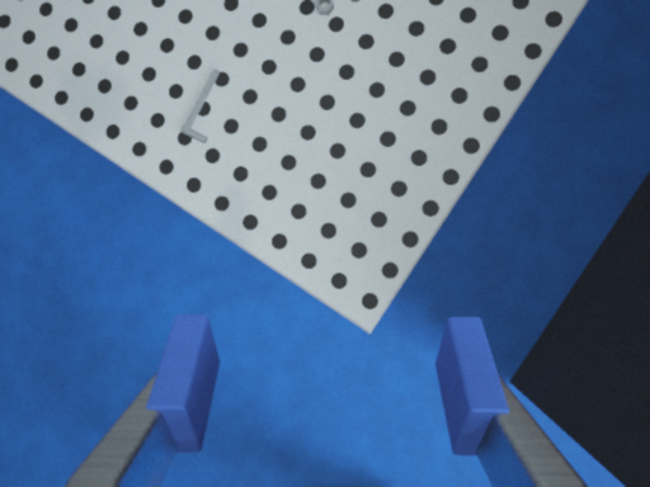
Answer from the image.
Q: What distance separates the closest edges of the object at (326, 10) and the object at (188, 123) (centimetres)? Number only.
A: 9.2
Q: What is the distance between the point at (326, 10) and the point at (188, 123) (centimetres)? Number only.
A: 14.2
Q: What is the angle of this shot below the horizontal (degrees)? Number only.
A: 83
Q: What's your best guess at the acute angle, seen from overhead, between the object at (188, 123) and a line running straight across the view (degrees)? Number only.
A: 62
